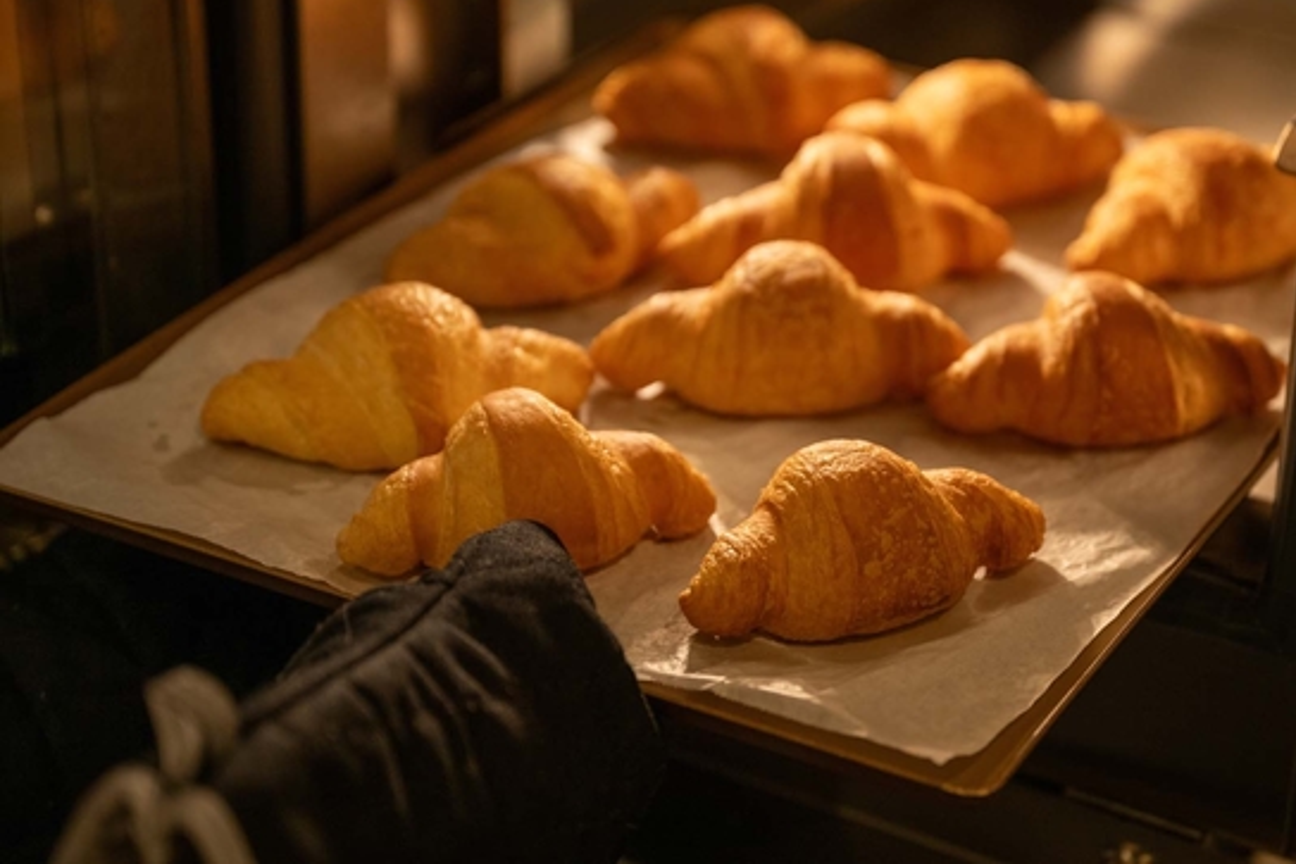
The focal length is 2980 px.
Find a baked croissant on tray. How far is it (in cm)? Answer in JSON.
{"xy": [389, 382], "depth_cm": 95.4}
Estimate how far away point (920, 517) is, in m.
0.872
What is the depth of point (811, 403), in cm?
99.3
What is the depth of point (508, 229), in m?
1.073
